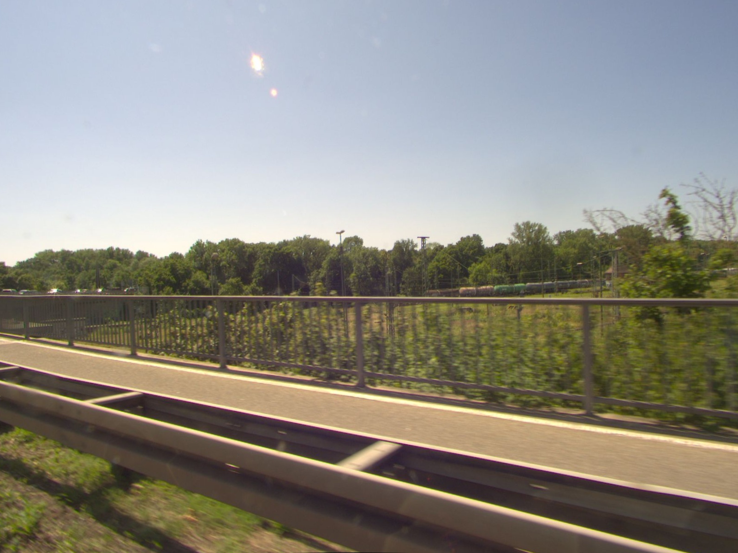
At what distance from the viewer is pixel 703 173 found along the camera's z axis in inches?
338

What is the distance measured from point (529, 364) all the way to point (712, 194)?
604 centimetres

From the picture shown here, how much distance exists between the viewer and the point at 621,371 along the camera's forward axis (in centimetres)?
493

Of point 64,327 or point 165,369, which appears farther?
point 64,327

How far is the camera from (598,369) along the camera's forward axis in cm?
465

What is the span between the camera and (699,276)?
9549 mm

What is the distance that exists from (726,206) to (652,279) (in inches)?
65.1

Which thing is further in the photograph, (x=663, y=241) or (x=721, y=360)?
(x=663, y=241)

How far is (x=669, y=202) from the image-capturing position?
29.0 feet

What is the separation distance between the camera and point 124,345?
308 inches

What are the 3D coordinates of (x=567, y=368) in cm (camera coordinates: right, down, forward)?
(219, 99, 512)

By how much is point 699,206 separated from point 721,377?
7100 mm

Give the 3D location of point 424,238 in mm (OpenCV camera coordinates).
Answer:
(7816, -5263, 65419)

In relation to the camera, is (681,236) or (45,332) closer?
(681,236)

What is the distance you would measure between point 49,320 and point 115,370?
14.7 feet

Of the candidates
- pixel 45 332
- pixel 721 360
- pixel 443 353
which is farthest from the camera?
pixel 45 332

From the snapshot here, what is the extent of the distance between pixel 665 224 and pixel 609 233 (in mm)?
1315

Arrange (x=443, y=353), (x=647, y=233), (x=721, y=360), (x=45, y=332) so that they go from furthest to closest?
(x=45, y=332) → (x=647, y=233) → (x=443, y=353) → (x=721, y=360)

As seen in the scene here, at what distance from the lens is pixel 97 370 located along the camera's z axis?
21.5ft

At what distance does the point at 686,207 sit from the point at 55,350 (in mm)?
12017

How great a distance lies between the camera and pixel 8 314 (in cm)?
1104

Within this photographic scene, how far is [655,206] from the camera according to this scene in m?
7.80

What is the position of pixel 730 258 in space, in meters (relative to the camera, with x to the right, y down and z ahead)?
(5.91, -0.28, 7.71)
